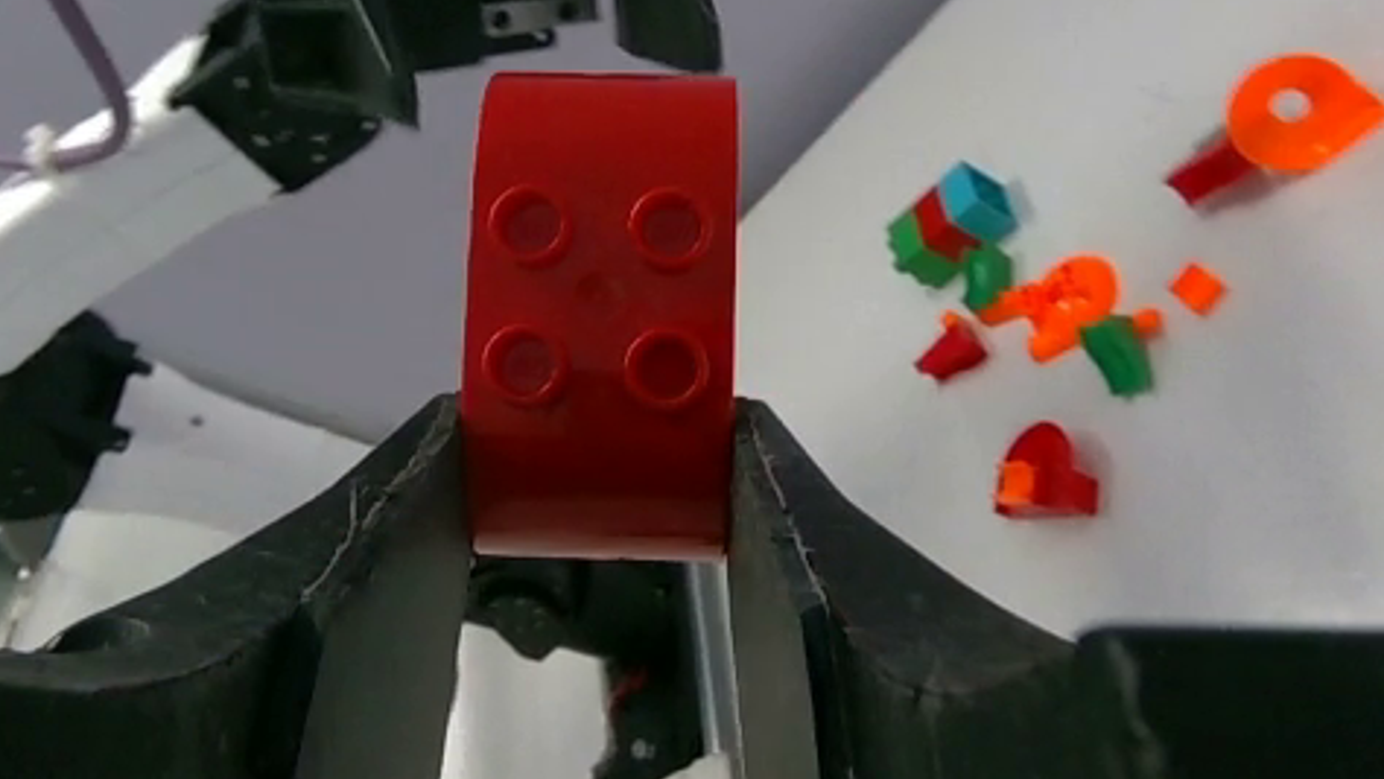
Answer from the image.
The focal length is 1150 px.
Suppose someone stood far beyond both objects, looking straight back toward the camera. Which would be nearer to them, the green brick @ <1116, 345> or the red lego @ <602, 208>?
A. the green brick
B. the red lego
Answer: A
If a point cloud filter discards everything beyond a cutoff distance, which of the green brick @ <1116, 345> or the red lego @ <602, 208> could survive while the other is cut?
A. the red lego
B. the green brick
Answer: A
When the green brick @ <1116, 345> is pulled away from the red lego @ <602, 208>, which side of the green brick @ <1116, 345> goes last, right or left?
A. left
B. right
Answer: A
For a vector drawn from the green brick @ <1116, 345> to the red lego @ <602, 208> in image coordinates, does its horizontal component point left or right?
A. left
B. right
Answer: A
